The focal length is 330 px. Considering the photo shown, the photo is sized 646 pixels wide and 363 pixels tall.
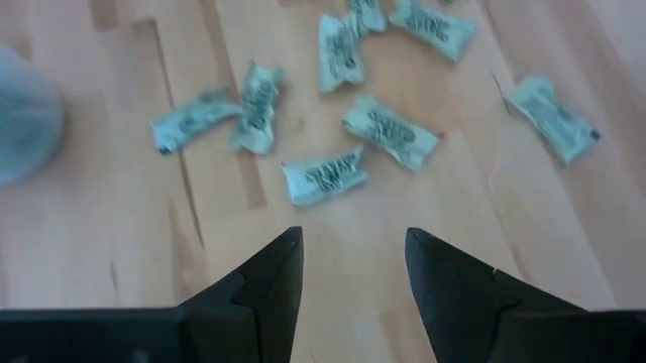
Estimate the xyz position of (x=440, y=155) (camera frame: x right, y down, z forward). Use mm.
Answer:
(72, -18, 204)

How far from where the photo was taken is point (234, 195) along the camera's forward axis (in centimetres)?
20.2

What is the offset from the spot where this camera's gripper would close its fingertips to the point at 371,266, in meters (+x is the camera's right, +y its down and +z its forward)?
(0.017, 0.029, 0.081)

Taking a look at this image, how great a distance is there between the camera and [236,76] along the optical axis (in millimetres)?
218

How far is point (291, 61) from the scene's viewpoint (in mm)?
219

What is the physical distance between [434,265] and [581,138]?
0.179m

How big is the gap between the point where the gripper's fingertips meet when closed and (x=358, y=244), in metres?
0.086

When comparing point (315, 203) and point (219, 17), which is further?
point (219, 17)

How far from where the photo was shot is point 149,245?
196 millimetres

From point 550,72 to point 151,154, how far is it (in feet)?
0.872

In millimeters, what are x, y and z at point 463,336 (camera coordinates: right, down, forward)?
(30, 33, 71)

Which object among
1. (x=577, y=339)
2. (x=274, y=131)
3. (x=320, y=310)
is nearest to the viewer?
(x=577, y=339)

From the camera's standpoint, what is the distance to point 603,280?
0.186 m

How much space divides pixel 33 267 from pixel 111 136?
0.091 metres

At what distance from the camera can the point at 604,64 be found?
214 mm

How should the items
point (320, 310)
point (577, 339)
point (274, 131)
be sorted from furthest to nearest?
point (274, 131), point (320, 310), point (577, 339)

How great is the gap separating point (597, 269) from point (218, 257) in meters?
0.221

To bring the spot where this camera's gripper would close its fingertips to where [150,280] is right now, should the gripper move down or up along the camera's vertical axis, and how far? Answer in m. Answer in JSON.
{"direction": "down", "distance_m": 0.038}

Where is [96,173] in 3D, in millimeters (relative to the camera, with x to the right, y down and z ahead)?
(-146, -7, 206)

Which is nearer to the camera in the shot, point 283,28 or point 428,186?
point 428,186

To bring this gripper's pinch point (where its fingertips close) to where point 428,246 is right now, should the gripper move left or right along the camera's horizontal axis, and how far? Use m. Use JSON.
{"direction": "right", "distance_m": 0.018}

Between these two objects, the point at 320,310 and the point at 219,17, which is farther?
the point at 219,17

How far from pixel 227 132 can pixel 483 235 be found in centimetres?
17.0

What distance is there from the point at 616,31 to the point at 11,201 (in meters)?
0.410

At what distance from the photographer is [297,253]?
0.290 ft

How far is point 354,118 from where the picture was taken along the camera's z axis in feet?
0.657

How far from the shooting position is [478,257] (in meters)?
0.191
